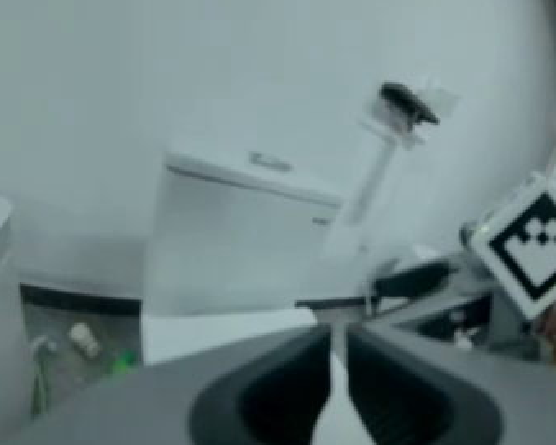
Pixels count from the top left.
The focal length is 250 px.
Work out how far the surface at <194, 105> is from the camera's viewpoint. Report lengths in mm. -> Around 630 millimeters.
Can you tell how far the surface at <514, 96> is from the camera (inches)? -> 40.3 inches.
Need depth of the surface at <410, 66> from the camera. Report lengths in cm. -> Maybe 74.4 centimeters.
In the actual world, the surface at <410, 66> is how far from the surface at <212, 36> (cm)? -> Roughly 71.5 centimeters in a straight line.
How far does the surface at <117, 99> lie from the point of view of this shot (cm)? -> Close to 55.8 centimeters.
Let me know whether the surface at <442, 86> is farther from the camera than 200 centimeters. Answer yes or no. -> no
